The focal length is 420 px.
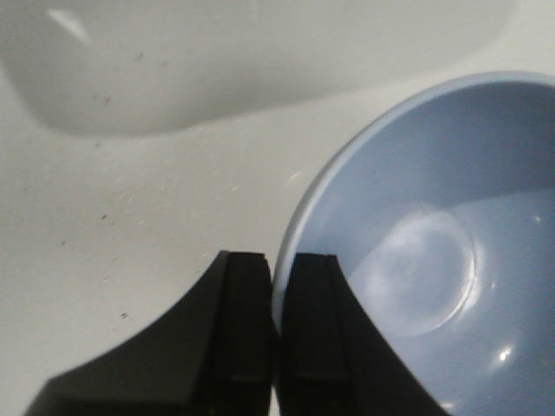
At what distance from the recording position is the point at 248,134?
234 mm

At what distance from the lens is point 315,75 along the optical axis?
0.24m

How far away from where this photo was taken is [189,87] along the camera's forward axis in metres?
0.23

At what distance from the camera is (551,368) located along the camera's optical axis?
0.15 meters

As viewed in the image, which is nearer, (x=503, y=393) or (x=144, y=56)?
(x=503, y=393)

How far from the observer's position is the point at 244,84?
235 mm

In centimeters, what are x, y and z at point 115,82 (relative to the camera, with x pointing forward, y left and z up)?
(23.1, 8.8, 5.7)

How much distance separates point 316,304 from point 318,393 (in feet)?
0.07

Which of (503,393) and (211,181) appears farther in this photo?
(211,181)

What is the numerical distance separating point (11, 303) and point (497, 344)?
0.23 meters

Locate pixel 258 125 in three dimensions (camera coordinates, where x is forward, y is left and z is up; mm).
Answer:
(234, 11, 35)

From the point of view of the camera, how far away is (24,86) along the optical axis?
0.23 meters

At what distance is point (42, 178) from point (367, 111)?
17.9 centimetres

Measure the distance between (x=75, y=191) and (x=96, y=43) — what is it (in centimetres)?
8.0

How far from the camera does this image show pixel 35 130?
0.746 ft

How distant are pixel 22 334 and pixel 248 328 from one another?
0.641 feet

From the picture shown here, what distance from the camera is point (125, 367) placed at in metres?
0.07

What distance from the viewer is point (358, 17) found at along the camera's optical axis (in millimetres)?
240

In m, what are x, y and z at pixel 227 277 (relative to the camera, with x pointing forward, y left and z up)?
(0.103, 0.012, -0.022)

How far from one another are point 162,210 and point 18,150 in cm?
8.1
